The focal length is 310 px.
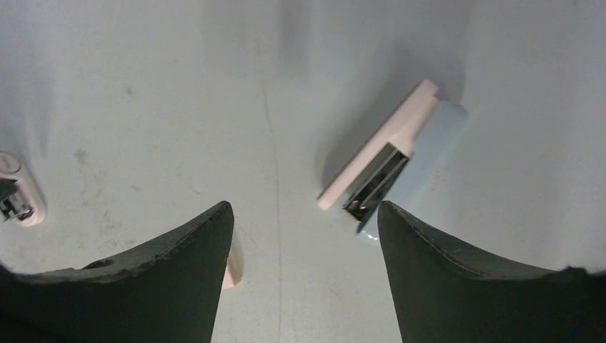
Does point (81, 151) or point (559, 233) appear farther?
point (81, 151)

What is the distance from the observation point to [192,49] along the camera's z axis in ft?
0.756

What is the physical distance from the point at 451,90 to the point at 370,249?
123 mm

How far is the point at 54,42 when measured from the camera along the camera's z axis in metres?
0.248

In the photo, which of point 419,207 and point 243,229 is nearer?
point 419,207

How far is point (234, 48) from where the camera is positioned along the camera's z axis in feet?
0.739

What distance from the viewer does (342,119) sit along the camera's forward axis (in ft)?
0.715

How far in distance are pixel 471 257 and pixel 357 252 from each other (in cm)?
15.1

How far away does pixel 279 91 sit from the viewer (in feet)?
0.732

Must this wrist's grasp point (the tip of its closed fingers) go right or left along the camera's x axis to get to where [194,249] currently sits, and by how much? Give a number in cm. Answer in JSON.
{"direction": "left", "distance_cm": 3.5}

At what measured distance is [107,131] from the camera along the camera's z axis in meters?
0.248

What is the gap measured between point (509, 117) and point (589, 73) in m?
0.052

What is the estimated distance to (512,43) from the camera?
19.6cm

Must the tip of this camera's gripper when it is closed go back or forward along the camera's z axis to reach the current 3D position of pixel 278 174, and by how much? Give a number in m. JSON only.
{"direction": "forward", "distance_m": 0.080}

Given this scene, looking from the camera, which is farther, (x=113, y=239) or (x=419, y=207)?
(x=113, y=239)

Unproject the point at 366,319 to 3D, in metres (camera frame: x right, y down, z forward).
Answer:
(0.045, 0.110, 0.229)

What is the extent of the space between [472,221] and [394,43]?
134mm

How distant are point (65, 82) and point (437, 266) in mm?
304

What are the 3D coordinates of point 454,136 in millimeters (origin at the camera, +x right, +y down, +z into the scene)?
(100, -24, 206)

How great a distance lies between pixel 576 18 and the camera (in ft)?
0.622

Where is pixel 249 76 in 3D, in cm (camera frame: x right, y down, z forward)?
(-4.1, -7.0, 22.5)

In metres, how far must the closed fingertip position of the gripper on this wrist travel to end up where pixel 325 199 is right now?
0.053

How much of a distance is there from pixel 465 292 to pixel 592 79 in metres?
0.209

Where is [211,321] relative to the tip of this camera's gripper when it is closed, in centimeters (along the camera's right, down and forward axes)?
(-3.5, 3.9, -3.3)

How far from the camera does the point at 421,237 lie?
96mm
